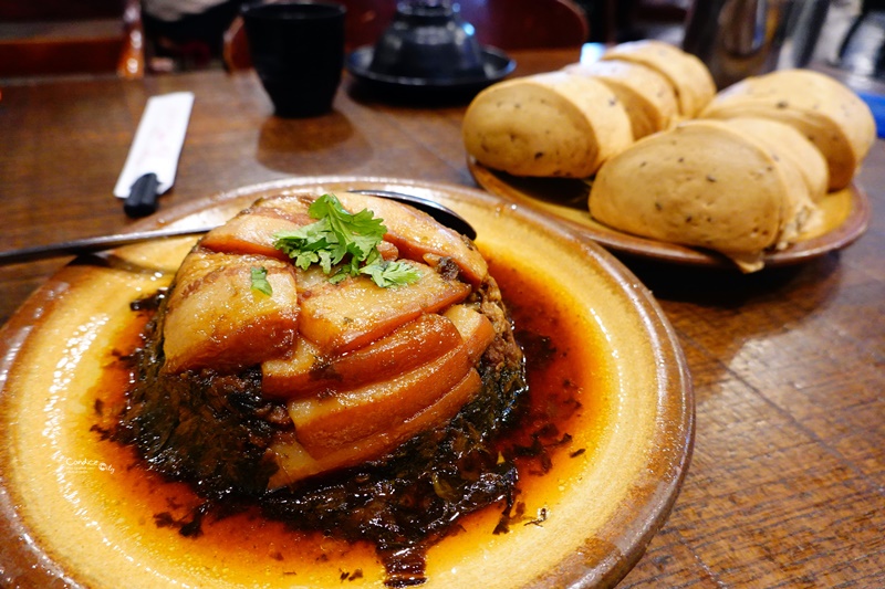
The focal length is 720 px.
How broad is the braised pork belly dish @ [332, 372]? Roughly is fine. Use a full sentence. In reality, the braised pork belly dish @ [332, 372] is 0.13 m wide.
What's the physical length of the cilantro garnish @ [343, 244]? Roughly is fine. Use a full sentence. The actual length of the cilantro garnish @ [343, 244] is close to 0.05 m.
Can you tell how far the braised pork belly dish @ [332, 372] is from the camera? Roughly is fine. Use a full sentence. The image puts the braised pork belly dish @ [332, 372] at a depth of 0.23 m.
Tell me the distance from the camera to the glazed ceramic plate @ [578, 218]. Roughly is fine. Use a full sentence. Seen from the camera, the glazed ceramic plate @ [578, 218] lies at a depth of 0.39 m.
